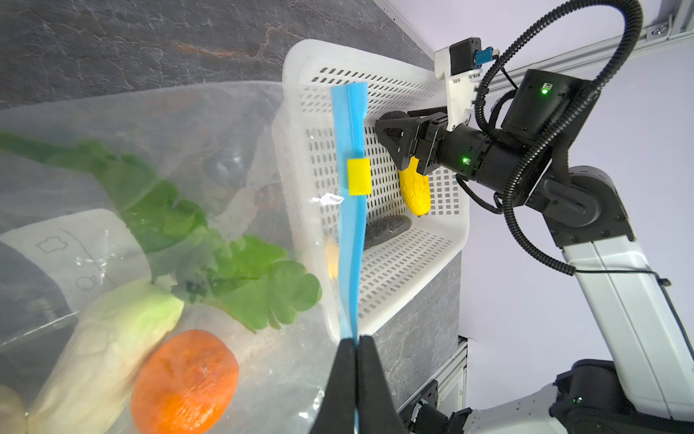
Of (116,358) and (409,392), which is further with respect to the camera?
(409,392)

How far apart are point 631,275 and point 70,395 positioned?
45.2 cm

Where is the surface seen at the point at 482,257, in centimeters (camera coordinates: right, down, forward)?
(39.0, 12.2, 73.0)

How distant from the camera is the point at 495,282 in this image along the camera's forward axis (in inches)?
28.02

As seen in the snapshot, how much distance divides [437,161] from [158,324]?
0.33m

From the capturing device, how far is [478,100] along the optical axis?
284 mm

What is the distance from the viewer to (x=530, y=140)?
258 millimetres

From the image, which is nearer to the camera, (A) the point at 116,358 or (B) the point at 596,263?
(A) the point at 116,358

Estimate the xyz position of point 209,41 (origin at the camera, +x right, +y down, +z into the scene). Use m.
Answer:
(-0.138, -0.156, 0.236)

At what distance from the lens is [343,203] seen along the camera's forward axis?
0.09 m

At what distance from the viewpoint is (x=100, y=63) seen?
18.5 cm

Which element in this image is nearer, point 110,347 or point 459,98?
point 110,347

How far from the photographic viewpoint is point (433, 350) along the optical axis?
60.2 cm

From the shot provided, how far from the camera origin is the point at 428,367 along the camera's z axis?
58.8 cm

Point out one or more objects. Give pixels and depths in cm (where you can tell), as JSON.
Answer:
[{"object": "small yellow slider", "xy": [358, 177]}, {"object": "light-blue zipper", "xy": [351, 233], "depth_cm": 9.4}]

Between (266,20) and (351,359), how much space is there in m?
0.33

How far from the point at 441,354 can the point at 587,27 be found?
29.97 inches

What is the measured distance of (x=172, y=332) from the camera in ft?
0.58
